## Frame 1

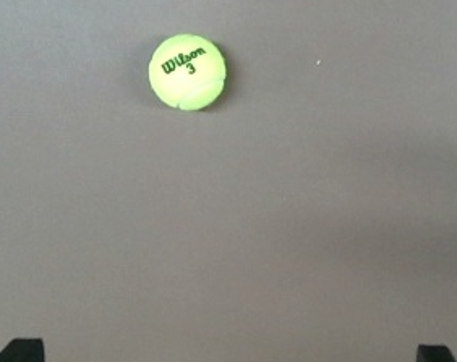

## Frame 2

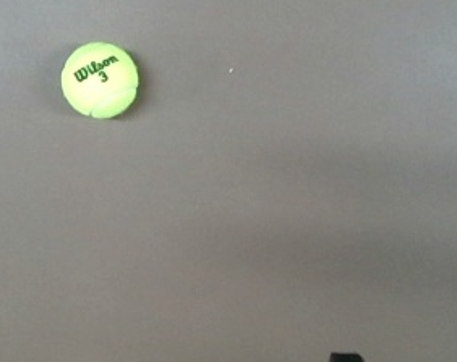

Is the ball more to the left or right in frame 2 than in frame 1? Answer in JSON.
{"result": "left"}
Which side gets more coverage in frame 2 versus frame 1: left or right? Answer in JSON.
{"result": "right"}
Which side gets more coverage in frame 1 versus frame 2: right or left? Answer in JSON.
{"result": "left"}
